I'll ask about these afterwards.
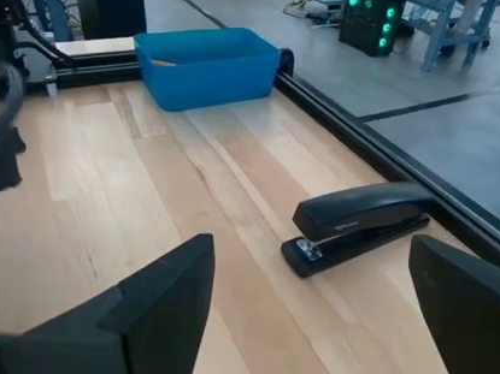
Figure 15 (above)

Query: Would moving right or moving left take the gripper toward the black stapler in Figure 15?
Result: right
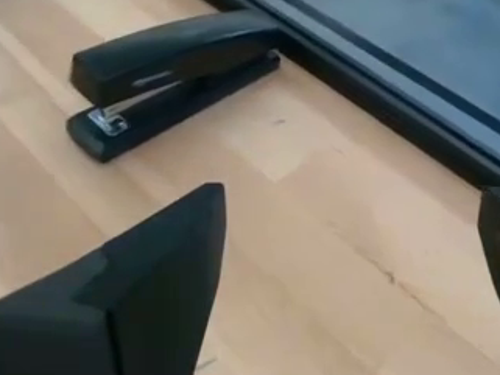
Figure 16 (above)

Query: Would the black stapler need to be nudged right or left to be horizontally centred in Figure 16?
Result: right
